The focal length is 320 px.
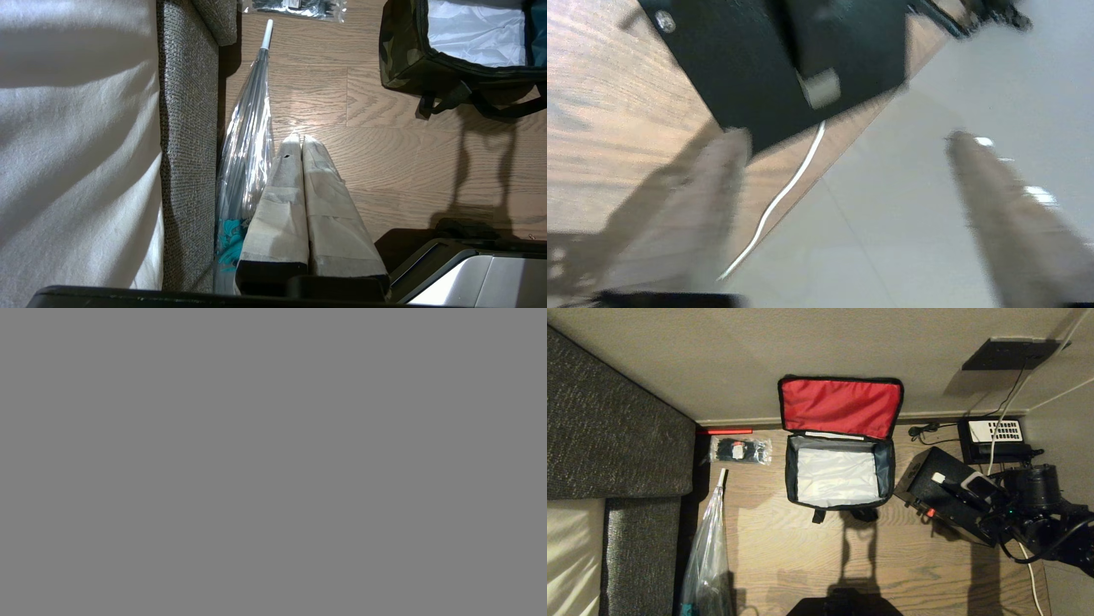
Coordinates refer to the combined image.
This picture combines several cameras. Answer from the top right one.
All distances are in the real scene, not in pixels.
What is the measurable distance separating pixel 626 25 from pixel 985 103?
42.3cm

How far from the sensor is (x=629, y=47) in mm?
318

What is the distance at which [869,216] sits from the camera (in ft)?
1.676

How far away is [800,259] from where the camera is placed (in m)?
0.592

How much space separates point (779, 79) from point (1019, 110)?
31.8cm

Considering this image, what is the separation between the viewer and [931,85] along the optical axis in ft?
1.594

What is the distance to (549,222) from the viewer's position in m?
0.412

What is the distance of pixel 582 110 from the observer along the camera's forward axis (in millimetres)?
337

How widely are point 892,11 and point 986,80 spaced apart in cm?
26.1

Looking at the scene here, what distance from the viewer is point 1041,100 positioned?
379 millimetres

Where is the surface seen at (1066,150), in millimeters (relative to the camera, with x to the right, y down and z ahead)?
(276, -4, 352)

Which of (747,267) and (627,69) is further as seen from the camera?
(747,267)

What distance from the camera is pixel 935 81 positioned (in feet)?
1.582

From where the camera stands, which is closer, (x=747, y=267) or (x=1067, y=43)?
(x=1067, y=43)

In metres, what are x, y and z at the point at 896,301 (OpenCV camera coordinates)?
(0.108, 0.212, 0.453)

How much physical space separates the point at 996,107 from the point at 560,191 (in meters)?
0.557

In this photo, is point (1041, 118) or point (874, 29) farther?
point (1041, 118)

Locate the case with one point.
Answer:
[743,57]
